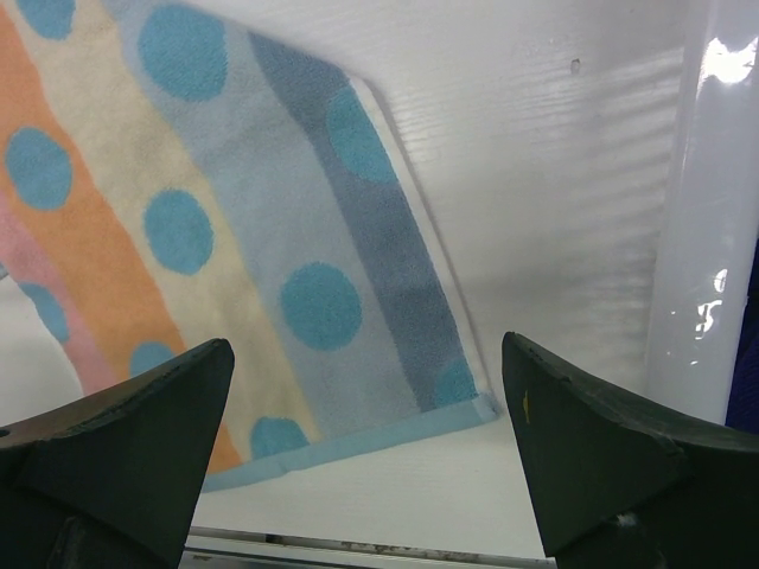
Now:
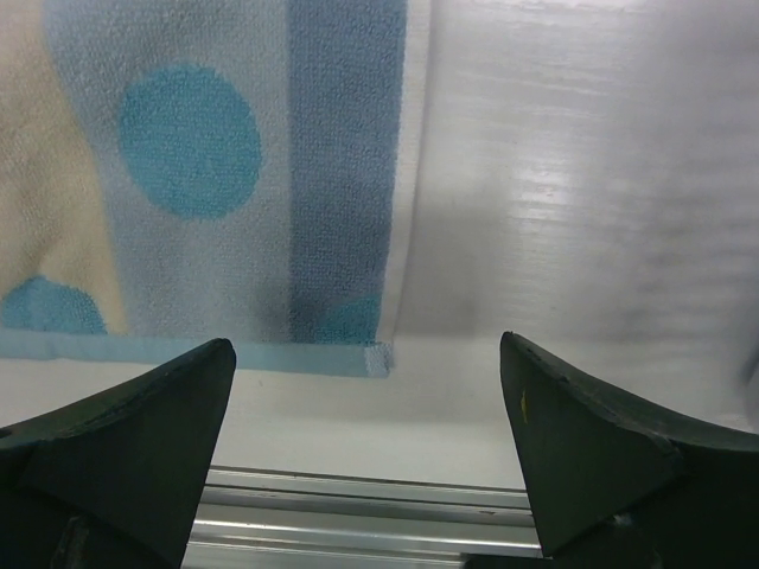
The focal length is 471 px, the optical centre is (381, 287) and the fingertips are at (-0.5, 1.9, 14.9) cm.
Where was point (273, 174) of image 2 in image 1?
[368, 304]
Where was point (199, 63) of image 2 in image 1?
[310, 261]
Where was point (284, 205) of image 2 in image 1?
[381, 320]
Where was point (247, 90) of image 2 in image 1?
[338, 264]
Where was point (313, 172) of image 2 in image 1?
[389, 294]
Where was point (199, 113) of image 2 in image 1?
[318, 287]
